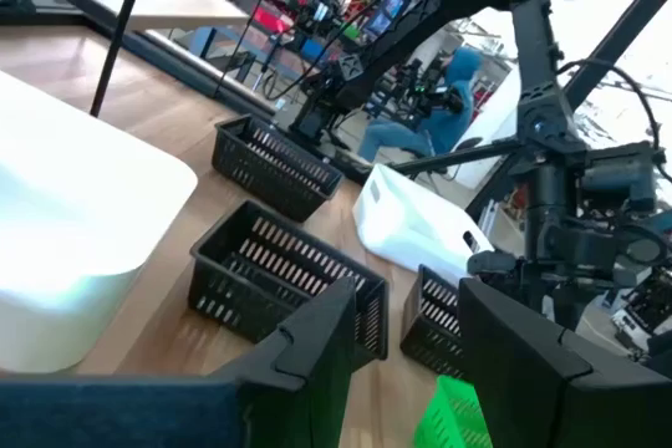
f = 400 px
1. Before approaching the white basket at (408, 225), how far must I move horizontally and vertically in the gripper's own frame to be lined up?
3.1cm right, 13.0cm down.
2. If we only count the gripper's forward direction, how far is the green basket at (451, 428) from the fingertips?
Roughly 11.9cm.
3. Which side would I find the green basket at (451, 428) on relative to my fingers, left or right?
Right.
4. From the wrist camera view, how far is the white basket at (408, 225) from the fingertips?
Roughly 44.1cm.
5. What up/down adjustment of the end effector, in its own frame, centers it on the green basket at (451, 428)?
17.3cm down.
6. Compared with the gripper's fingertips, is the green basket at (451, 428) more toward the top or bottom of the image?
Bottom.
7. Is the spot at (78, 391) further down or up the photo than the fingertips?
Down.
